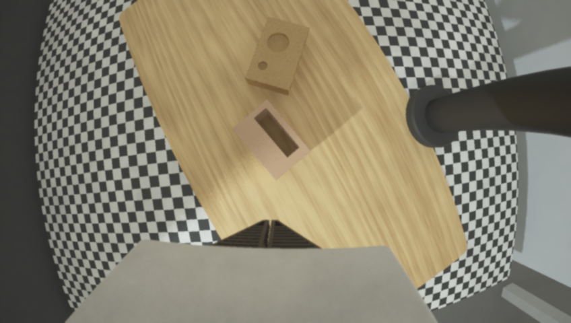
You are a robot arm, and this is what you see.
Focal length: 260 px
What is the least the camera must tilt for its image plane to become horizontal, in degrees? 2°
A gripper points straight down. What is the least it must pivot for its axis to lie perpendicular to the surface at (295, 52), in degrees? 1°
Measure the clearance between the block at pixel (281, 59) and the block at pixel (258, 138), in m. 0.021 m
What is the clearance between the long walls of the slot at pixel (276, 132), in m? 0.018 m
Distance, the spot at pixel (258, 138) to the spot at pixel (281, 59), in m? 0.104 m
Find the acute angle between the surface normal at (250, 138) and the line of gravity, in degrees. 0°
